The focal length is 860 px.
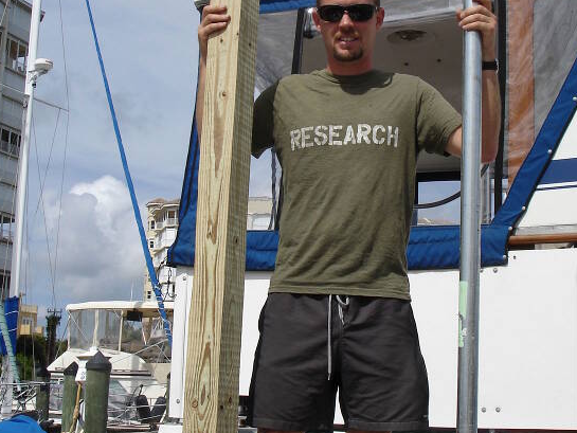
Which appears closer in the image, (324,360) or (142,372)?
(324,360)

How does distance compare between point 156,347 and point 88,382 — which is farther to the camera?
point 156,347

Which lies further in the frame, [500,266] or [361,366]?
[500,266]

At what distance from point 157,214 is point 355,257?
256 ft

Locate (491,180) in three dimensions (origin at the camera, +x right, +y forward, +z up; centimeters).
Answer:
(104, 437, 18)

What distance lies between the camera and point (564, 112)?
4.24 metres

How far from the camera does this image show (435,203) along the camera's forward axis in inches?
254

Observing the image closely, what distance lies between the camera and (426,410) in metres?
2.64

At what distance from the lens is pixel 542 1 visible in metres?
4.40

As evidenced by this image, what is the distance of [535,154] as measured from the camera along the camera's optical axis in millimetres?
4260

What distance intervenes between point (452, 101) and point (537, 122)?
250 centimetres

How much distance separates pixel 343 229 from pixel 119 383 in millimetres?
18195

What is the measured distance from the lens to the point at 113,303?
25.6 meters

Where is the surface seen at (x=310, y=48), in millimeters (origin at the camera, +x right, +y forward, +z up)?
(146, 5627, 1106)

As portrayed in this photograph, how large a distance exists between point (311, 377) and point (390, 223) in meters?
0.53

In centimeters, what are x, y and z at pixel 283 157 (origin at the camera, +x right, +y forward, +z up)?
(-2, 287, 20)

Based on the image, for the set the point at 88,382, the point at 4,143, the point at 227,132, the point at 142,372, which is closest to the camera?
the point at 227,132

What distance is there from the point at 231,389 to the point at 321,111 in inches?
37.4

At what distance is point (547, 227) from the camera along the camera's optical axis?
164 inches

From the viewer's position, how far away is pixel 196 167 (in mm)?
4931

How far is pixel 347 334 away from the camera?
8.64ft

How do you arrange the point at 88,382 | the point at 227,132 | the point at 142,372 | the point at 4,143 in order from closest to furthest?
the point at 227,132 < the point at 88,382 < the point at 142,372 < the point at 4,143

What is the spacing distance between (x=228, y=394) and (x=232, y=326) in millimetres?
182
